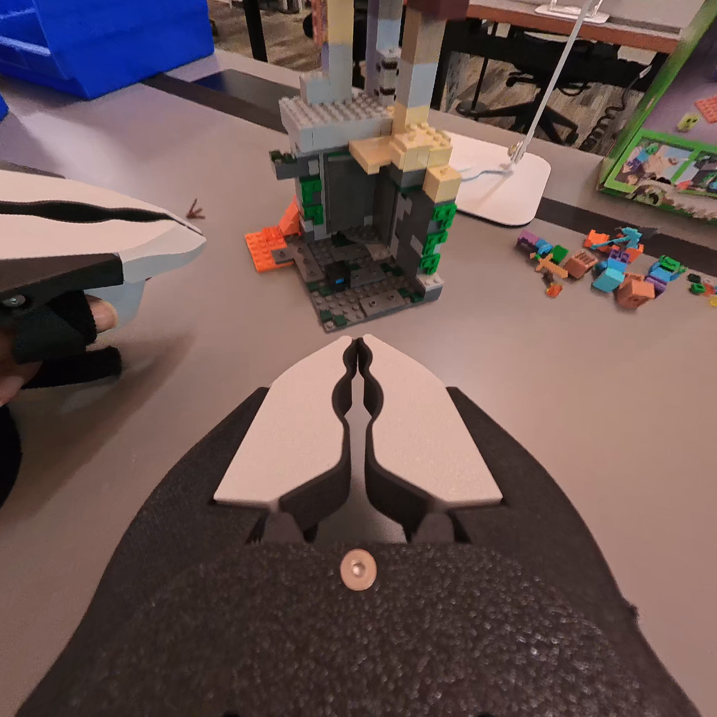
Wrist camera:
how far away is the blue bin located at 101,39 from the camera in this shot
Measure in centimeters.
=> approximately 39.9 cm
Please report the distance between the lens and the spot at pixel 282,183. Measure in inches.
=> approximately 12.9 in
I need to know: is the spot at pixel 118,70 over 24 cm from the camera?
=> yes
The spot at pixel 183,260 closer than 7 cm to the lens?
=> no
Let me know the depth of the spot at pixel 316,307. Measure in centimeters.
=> approximately 23.0 cm
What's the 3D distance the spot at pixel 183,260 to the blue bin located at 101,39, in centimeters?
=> approximately 50.9 cm
